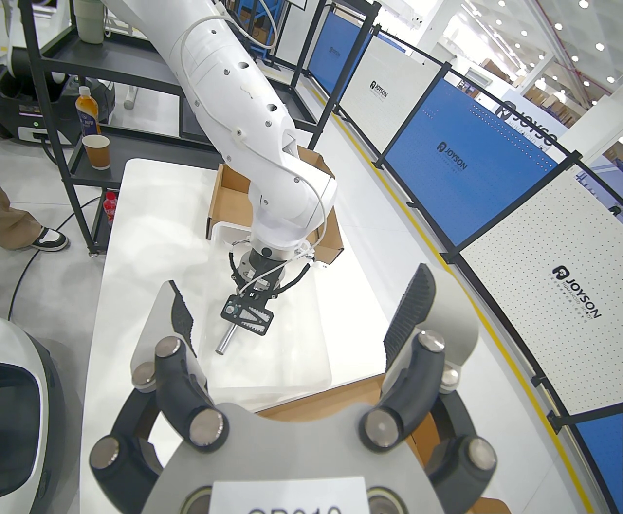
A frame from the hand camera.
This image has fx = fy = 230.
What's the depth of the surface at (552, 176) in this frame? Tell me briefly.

Roughly 1.352 m.

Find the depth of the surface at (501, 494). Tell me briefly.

It's about 0.950 m away.

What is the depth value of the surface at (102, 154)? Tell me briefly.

Around 0.687 m.

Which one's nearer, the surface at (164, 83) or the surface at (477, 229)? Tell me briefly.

It's the surface at (164, 83).

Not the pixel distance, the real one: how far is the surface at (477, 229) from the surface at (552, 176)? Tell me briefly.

Roughly 0.557 m.

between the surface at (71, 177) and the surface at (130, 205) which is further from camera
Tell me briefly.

The farther one is the surface at (71, 177).

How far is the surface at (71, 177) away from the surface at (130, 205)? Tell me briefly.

About 0.418 m.

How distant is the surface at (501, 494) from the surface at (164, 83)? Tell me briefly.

Around 2.068 m, point to point.

